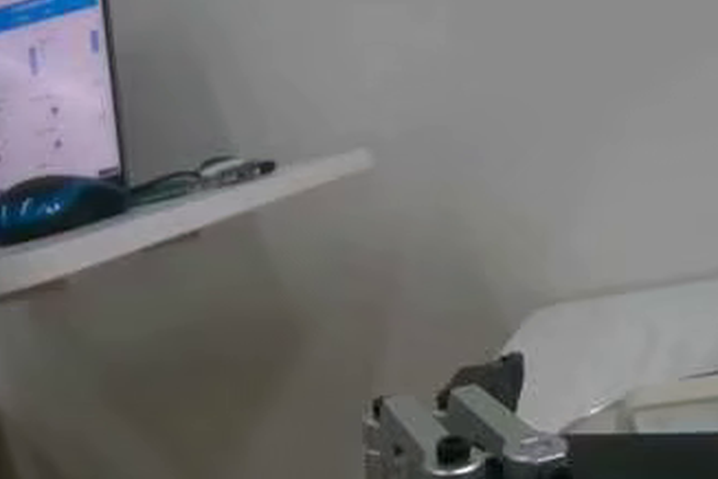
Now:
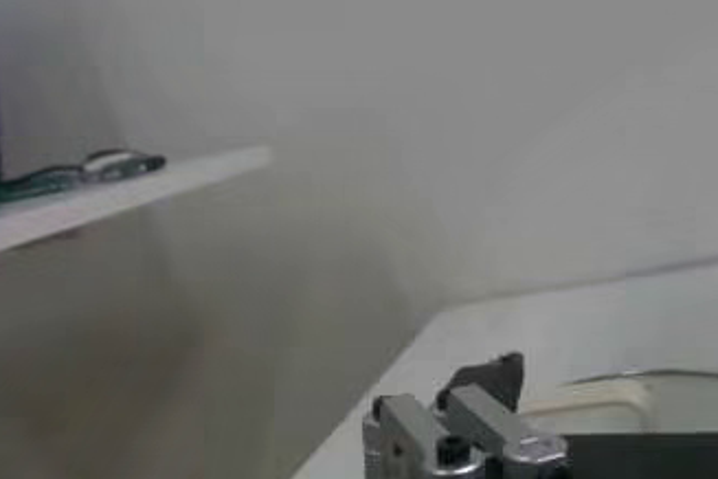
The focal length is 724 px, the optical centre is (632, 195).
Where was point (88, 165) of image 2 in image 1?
[204, 171]
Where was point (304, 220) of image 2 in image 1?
[400, 221]
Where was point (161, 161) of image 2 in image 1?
[271, 165]
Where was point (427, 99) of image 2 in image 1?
[517, 99]
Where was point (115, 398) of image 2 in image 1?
[227, 394]
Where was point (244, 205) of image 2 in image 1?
[344, 207]
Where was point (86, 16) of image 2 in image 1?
[197, 30]
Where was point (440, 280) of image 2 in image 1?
[532, 277]
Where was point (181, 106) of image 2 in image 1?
[284, 113]
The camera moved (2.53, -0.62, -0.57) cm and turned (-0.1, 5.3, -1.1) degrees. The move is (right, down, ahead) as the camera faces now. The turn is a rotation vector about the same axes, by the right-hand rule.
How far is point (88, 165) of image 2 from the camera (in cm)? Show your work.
In image 1: (204, 171)
Lens distortion: too large to triangulate
Estimated depth ≈ 59.3 cm
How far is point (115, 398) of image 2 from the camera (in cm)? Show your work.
In image 1: (227, 394)
Lens distortion: too large to triangulate
Estimated depth ≈ 84.8 cm
